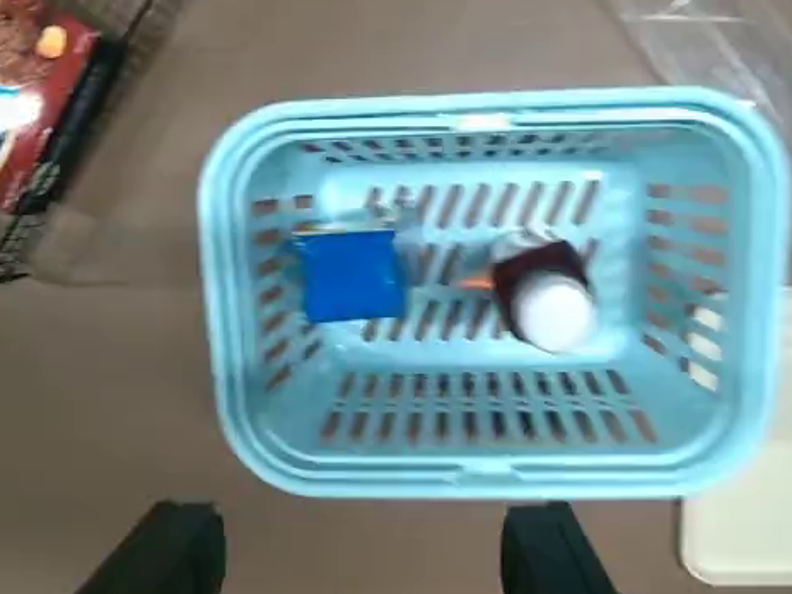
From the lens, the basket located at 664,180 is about 18.3 inches away.
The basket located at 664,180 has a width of 12.6 inches.
